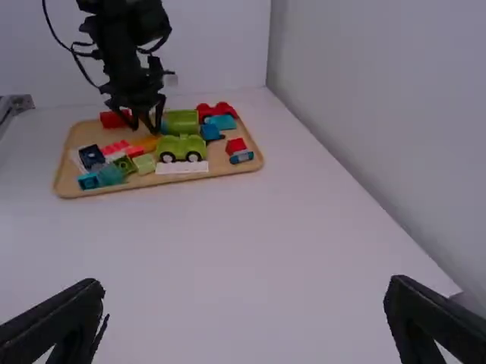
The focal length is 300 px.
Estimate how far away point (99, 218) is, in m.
0.459
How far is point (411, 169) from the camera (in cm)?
46.4
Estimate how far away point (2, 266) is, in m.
0.387
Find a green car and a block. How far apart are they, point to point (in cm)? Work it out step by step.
Green car: at (187, 148), depth ≈ 57.1 cm
Block: at (146, 163), depth ≈ 53.7 cm
Gap across the image ≈ 7.6 cm
Depth gap = 57.1 - 53.7 = 3.4 cm
Distance = √(gap across the image² + depth gap²) = √(7.6² + 3.4²) = 8.3 cm
